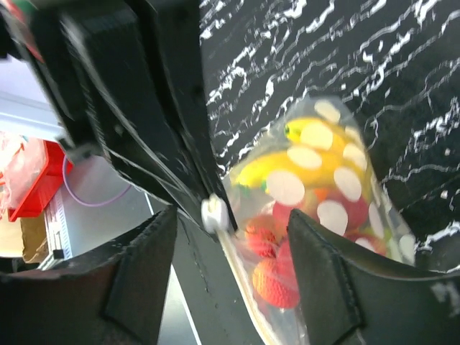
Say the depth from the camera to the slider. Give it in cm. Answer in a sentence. That's 14.5 centimetres.
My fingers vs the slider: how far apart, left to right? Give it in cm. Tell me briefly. Should be 0.8 centimetres to the left.
